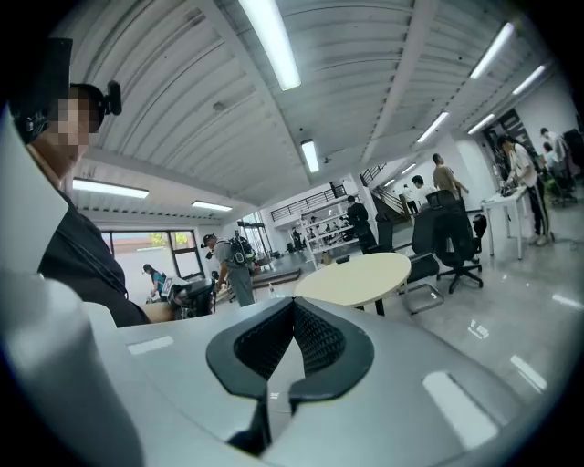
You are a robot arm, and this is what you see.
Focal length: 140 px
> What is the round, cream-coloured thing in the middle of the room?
It is a round table.
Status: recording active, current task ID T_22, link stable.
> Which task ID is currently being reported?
T_22
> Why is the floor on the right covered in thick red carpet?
It isn't; it's a shiny, pale hard floor.
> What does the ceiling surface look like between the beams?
Ridged, with parallel corrugated lines
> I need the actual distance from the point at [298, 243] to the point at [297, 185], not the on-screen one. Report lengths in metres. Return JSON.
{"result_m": 2.68}
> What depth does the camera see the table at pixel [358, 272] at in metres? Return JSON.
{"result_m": 1.09}
